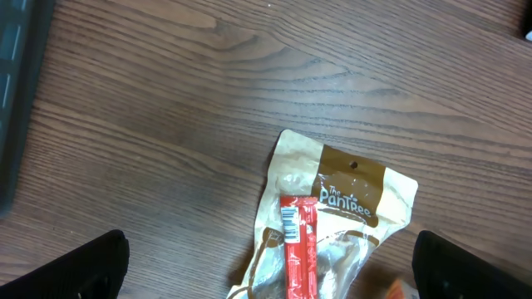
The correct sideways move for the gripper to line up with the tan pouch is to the right.
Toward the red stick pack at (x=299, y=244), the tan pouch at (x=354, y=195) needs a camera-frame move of 0.053 m left, 0.043 m down and 0.011 m back.
